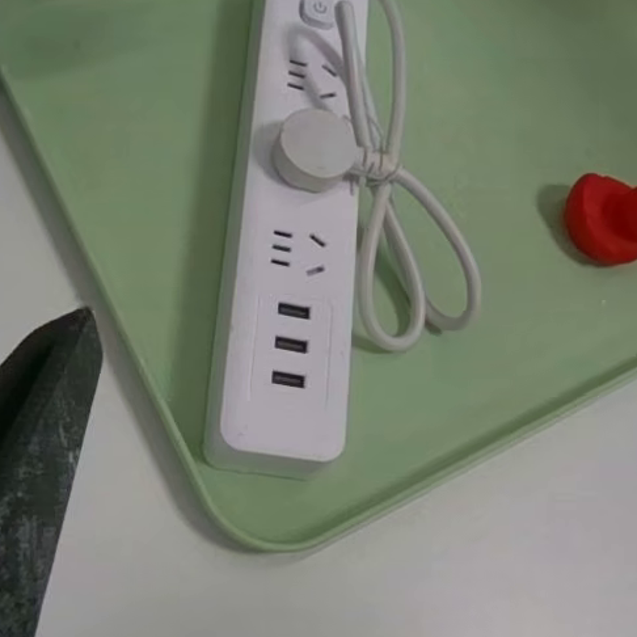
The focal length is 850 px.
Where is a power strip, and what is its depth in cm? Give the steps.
Position in the image: (286, 289)
Endpoints: (233, 206), (355, 219)
Apparent size = sqrt((355 - 233)^2 + (219 - 206)^2) = 123 px
Physical size: about 5.0 cm
Depth = focal length * physical size / apparent size = 850 * 5.0 / 123 = 34.6 cm
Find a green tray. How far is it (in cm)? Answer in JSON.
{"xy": [548, 37], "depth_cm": 46.6}
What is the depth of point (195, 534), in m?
0.319
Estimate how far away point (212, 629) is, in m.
0.310
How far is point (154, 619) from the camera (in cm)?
30.4
